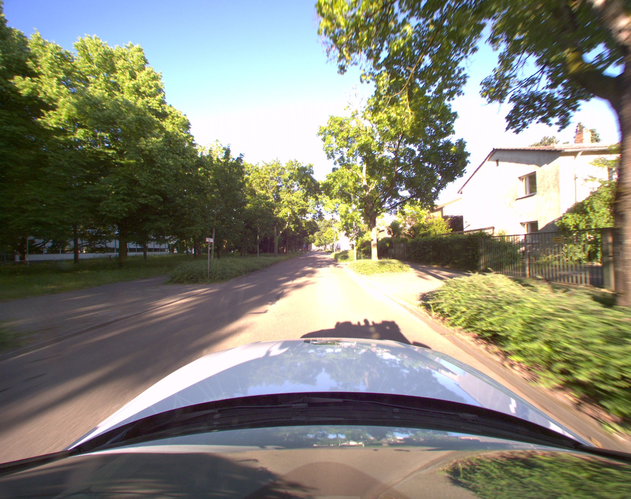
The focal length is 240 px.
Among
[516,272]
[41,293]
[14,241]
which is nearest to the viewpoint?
[41,293]

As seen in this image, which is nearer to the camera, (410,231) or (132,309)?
(132,309)

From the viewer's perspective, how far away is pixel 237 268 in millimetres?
14061

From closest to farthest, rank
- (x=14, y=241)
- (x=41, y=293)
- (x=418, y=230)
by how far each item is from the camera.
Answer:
(x=41, y=293) → (x=14, y=241) → (x=418, y=230)

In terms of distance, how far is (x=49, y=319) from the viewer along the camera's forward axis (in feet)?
19.2

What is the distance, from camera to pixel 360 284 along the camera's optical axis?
10257 mm

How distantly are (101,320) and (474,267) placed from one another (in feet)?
47.5

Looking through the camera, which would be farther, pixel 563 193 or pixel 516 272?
pixel 563 193

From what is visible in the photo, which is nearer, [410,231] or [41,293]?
[41,293]

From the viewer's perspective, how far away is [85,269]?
1708cm

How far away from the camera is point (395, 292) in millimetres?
7815

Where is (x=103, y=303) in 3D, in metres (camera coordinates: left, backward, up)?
(6.81, -7.41, -1.72)

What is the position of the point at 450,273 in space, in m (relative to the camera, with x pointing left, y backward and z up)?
(-6.43, -11.65, -1.22)

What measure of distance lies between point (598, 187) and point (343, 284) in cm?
1455

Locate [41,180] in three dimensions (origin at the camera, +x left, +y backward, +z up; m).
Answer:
(17.63, -14.94, 4.20)

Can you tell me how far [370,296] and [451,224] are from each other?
70.0ft

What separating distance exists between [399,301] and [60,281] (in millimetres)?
15452

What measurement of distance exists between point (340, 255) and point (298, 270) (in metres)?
10.8

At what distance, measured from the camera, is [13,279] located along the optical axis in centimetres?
1240

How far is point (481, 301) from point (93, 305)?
10112 millimetres

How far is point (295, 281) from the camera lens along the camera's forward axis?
38.1ft

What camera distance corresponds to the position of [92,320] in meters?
5.70

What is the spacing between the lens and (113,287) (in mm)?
10237
